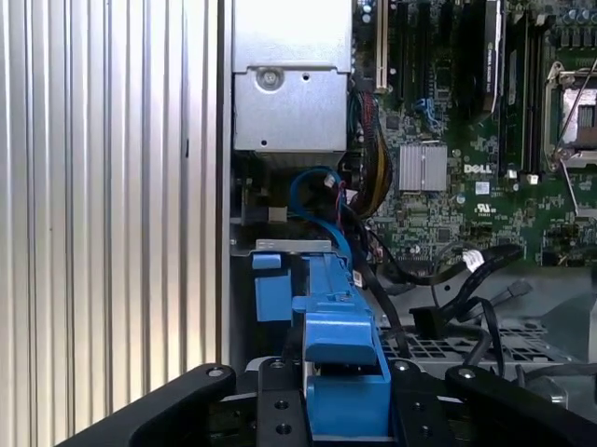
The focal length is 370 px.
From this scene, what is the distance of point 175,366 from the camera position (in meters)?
0.382

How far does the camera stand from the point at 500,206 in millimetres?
348

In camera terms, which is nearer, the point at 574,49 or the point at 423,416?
the point at 423,416

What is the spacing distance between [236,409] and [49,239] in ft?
1.218

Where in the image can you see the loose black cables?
[461, 303]

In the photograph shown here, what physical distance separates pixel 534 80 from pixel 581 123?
2.59 inches

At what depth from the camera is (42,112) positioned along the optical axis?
1.230ft

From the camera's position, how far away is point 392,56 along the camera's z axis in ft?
1.113

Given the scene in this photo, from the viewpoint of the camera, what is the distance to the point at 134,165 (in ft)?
1.234

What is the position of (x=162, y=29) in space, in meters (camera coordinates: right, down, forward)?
(-0.139, -0.203, 0.372)

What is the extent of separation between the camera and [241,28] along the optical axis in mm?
201

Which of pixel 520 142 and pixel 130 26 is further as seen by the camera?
pixel 130 26

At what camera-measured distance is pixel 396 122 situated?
0.343 meters

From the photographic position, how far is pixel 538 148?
33.7 centimetres

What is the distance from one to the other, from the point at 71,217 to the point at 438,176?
36.8 centimetres

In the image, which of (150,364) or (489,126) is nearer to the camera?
(489,126)

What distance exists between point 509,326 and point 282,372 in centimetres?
33.5

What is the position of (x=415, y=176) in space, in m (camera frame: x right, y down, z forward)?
(0.107, -0.048, 0.340)
